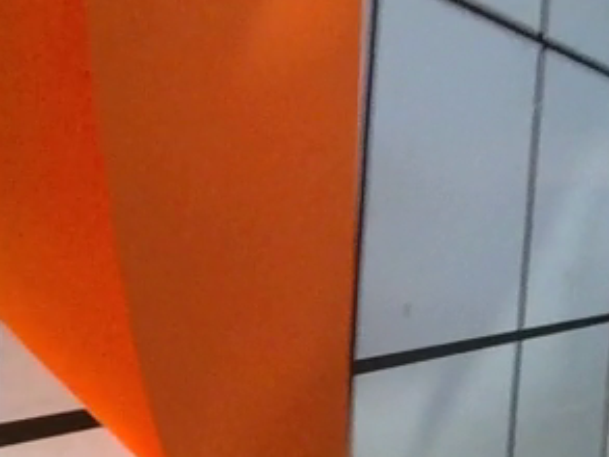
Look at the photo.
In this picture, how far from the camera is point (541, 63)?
280 millimeters

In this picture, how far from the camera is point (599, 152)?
329 millimeters

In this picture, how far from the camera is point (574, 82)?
304 millimeters

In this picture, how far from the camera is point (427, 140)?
226 millimeters

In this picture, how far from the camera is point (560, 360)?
314 millimeters

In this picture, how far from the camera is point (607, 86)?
332 millimeters

